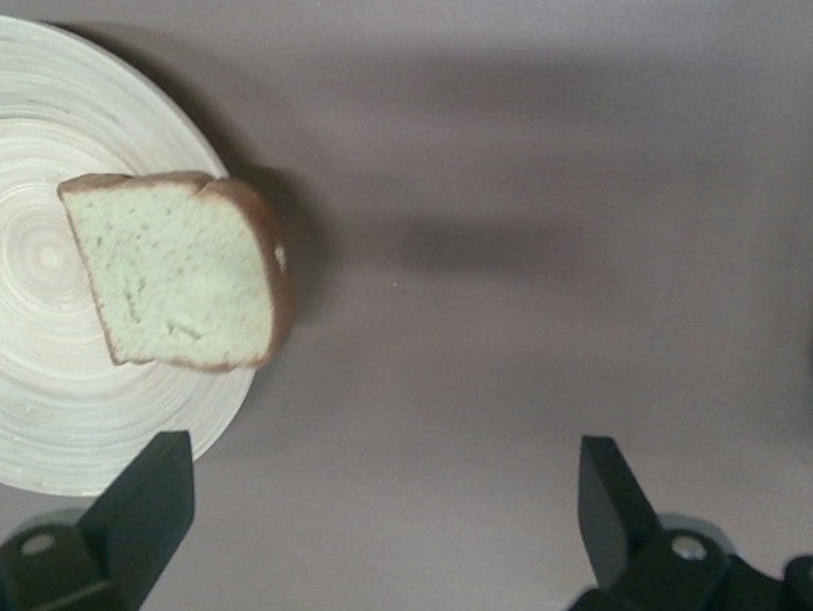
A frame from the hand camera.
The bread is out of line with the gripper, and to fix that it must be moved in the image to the right.
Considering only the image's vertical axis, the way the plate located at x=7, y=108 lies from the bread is up.
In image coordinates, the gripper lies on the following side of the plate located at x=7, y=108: right.
